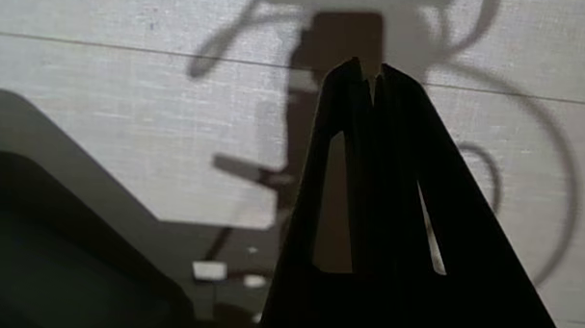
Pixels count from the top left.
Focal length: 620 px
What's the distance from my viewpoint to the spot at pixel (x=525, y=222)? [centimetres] about 48.4 centimetres
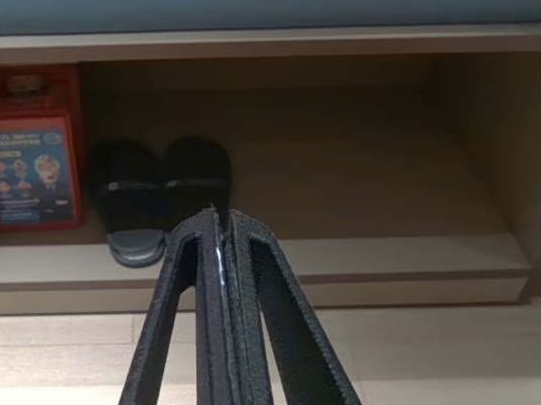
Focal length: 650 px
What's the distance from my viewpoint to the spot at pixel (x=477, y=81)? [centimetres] about 114.2 centimetres
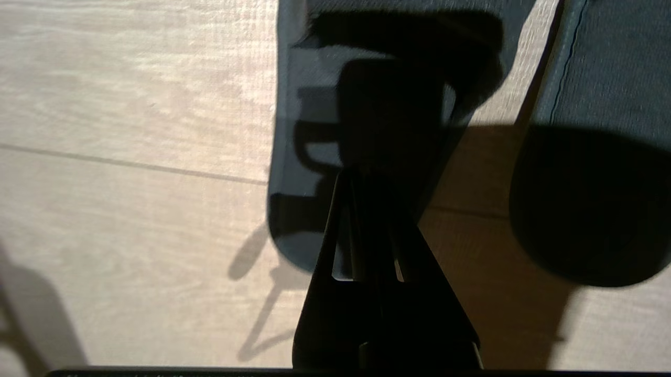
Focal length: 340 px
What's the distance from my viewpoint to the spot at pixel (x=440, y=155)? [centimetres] about 17.2 centimetres
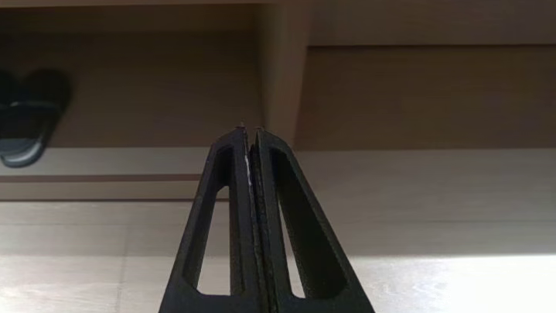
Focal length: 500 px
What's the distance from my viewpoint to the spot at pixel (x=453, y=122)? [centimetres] about 118.3 centimetres
